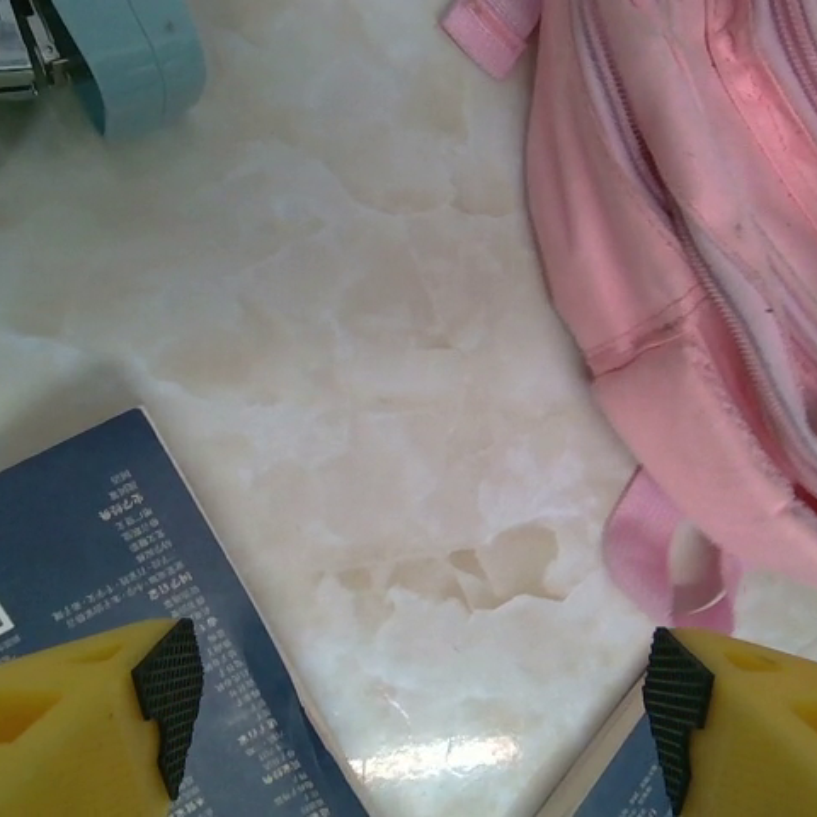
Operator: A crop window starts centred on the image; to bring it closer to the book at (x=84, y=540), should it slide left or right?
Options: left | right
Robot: left
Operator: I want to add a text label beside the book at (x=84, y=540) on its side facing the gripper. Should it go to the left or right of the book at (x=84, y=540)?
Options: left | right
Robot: right
